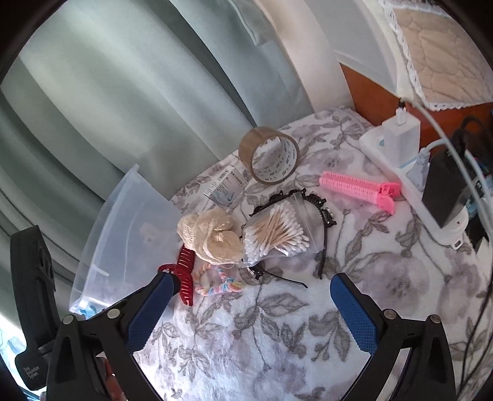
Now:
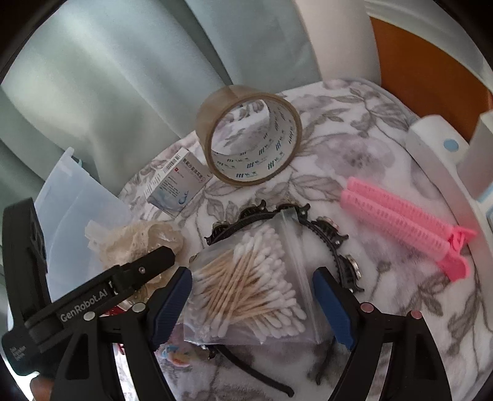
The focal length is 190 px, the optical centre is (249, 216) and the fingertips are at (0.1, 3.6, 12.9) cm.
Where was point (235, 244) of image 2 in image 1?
[269, 210]
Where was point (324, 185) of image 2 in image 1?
[313, 179]
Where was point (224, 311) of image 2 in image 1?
[266, 242]
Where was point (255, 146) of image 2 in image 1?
[273, 163]
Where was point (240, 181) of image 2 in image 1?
[267, 182]
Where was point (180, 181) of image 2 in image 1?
[229, 186]
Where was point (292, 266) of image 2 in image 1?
[298, 216]
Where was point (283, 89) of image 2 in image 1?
[288, 122]
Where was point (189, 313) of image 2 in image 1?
[247, 246]
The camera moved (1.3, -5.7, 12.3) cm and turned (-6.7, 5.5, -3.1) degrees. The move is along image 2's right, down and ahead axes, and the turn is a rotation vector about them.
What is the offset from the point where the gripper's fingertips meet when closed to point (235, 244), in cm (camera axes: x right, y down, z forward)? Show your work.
Match in image 1: (269, 210)
Lens distortion: small
Without the rotation = (269, 210) rotated by (6.7, -5.5, 3.1) degrees = (252, 188)
Disparity in y = 188 - 244 = -56 px
Pixels from centre = 188 - 216 = -28 px
Depth = (focal length * move down - pixels from centre * move ahead) / disparity = (190 * (-5.7) - (-28) * 12.3) / (-56) = (-1083 - (-344.4)) / (-56) = -738.6 / (-56) = 13.2 cm
Right of the camera = (x - centre x) * depth / focal length = (235 - 249) * 13.2 / 190 = -1.0 cm
Down from the camera = (y - centre y) * depth / focal length = (244 - 216) * 13.2 / 190 = 1.9 cm
Offset = (right, down, depth) - fingertips = (-1.0, 1.9, 13.2) - (0.1, 3.6, 12.9) = (-1.1, -1.7, 0.3) cm
Between the fingers? maybe
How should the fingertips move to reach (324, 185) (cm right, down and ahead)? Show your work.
Match in image 1: (313, 179)
Lens distortion: too large to triangulate
Depth by eye ~ 14.4 cm
Right of the camera ~ 6.1 cm
Down from the camera ~ -2.5 cm
Offset = (right, down, depth) - fingertips = (6.1, -2.5, 14.4) - (0.1, 3.6, 12.9) = (6.0, -6.1, 1.5) cm
Between the fingers? no
